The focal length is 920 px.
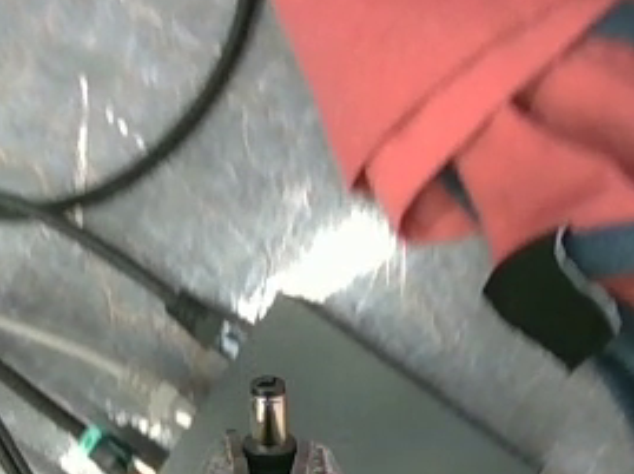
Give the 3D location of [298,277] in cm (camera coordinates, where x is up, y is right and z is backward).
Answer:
(-1.4, -0.7, -32.4)

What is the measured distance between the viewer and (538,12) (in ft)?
0.956

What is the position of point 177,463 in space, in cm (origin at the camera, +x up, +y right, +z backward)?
(-7.5, -4.6, -30.1)

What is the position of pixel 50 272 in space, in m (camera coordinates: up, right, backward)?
(-0.014, -0.103, -0.353)

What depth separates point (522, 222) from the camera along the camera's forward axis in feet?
0.924

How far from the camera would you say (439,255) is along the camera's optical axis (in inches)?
12.26

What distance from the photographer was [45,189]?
0.358m

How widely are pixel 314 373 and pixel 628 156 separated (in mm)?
115

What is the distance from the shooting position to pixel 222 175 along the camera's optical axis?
338 mm

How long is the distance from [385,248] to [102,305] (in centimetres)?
11.0

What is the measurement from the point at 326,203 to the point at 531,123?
0.255ft

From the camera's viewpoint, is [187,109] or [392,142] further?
[187,109]

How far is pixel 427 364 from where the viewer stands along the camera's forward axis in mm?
307

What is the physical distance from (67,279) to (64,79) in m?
0.078

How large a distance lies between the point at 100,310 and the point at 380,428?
123 mm

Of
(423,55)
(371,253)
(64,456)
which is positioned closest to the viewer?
(423,55)

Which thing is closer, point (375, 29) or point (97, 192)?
point (375, 29)

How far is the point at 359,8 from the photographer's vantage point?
30.0 cm

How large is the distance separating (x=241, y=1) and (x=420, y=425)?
164mm

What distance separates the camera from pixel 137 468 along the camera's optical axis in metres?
0.326

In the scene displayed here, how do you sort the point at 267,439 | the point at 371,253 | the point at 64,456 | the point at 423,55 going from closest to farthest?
1. the point at 267,439
2. the point at 423,55
3. the point at 371,253
4. the point at 64,456

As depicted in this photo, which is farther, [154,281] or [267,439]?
[154,281]

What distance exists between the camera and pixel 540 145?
0.278 m
